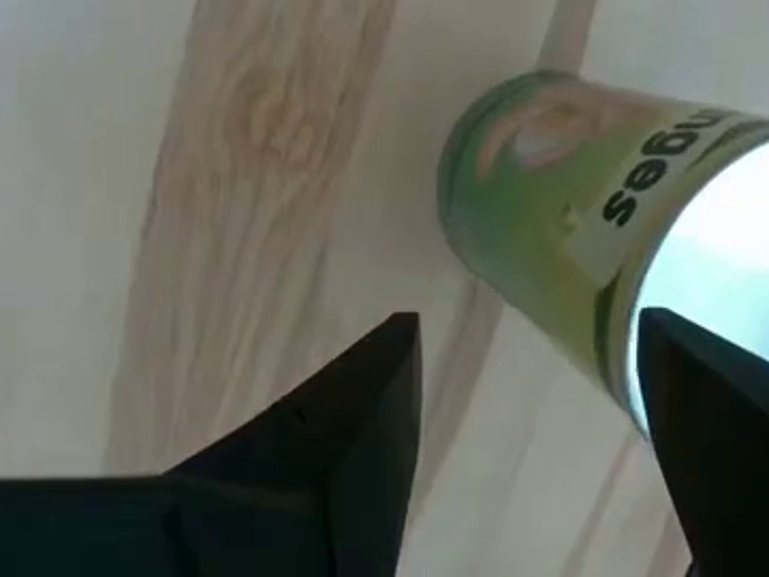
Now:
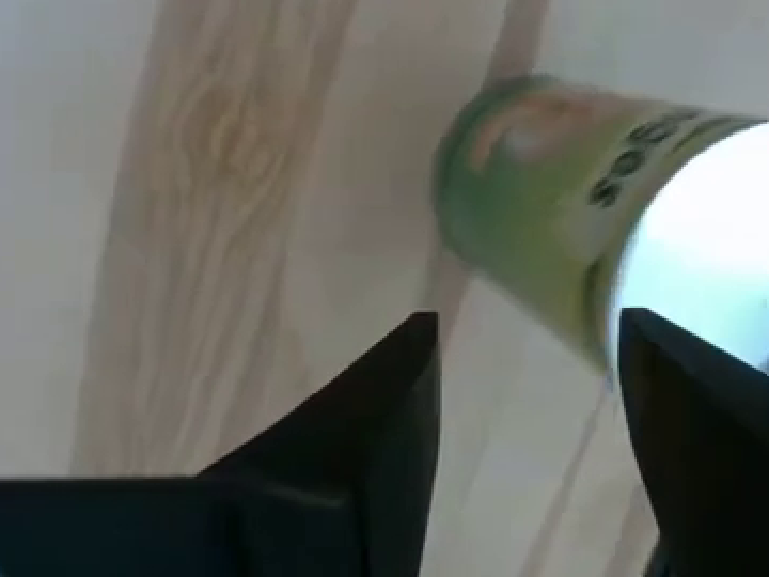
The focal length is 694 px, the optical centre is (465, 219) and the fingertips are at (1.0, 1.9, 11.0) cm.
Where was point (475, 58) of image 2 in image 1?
[523, 46]
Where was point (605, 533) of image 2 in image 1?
[644, 542]
